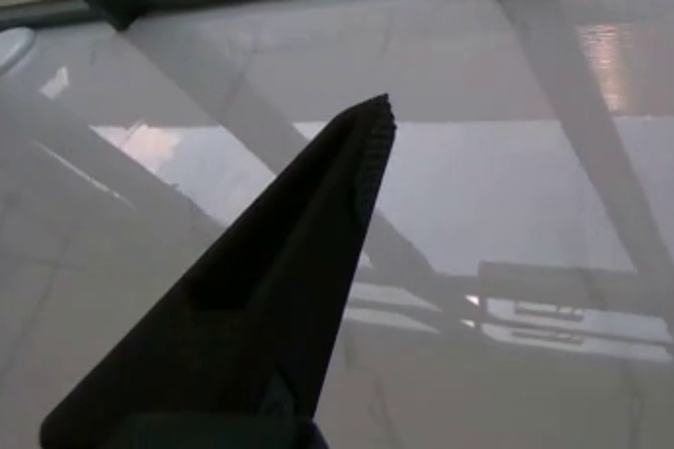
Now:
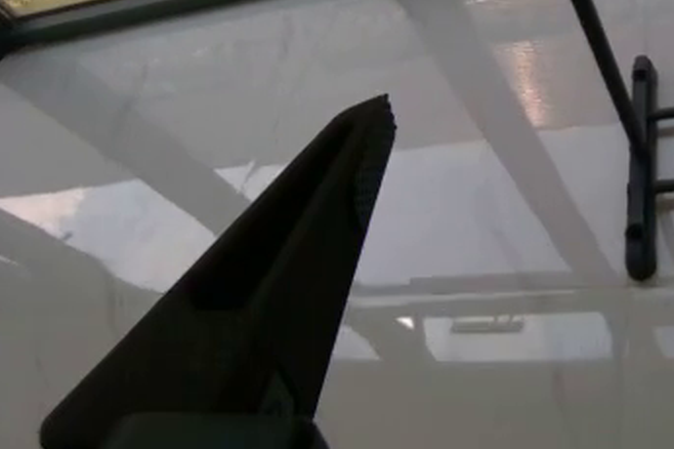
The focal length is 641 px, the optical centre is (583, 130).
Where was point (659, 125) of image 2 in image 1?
out of view
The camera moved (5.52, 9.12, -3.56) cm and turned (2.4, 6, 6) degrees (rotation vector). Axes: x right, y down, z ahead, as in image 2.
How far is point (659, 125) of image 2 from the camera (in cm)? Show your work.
In image 1: out of view, so can't triangulate
Depth ≈ 100.0 cm
